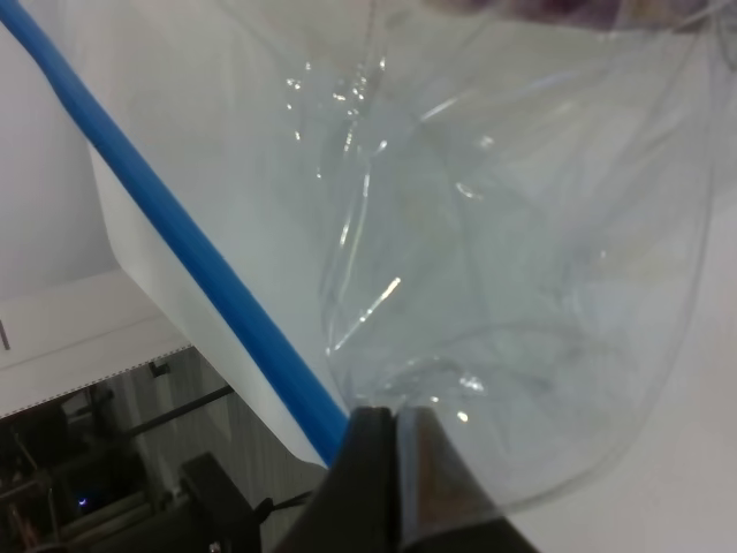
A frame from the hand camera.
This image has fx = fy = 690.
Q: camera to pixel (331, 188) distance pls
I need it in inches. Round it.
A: It's about 12 in away.
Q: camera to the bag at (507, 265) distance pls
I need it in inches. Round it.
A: It's about 9 in away.
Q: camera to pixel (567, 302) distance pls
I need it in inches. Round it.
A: It's about 8 in away.
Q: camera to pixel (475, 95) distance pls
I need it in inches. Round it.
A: It's about 9 in away.
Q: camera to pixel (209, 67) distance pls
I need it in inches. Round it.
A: It's about 15 in away.
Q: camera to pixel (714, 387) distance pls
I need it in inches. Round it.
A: It's about 7 in away.
